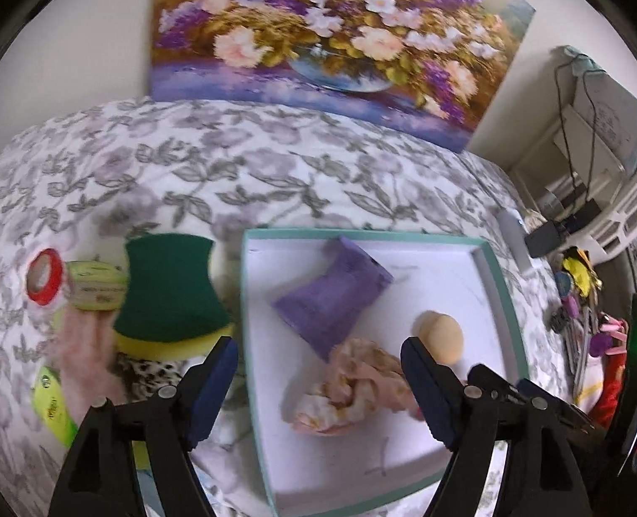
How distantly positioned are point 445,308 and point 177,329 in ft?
0.825

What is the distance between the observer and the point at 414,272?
0.261 m

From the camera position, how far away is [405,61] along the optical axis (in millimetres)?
304

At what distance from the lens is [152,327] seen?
0.120 metres

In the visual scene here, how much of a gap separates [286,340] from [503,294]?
265mm

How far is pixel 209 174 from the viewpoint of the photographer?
0.252 m

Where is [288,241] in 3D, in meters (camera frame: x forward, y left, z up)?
(0.226, 0.026, 0.015)

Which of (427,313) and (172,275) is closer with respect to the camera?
(172,275)

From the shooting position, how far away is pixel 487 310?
266 mm

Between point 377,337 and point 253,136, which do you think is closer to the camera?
point 377,337

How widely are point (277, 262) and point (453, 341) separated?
0.184m

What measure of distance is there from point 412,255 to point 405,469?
221 mm

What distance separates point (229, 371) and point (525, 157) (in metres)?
0.805

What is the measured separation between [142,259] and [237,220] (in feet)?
0.351

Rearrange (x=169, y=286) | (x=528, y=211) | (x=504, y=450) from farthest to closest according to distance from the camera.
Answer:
(x=528, y=211) > (x=504, y=450) > (x=169, y=286)

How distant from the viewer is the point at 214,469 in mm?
133

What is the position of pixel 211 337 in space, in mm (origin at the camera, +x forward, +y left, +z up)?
(137, 63, -46)

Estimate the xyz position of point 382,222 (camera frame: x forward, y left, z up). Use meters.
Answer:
(0.286, -0.073, 0.042)

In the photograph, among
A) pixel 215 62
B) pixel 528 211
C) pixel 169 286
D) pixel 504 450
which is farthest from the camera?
pixel 528 211

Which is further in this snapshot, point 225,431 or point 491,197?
point 491,197

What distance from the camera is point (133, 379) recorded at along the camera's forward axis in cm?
11.7

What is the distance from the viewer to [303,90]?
349 millimetres

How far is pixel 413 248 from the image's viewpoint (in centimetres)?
26.9
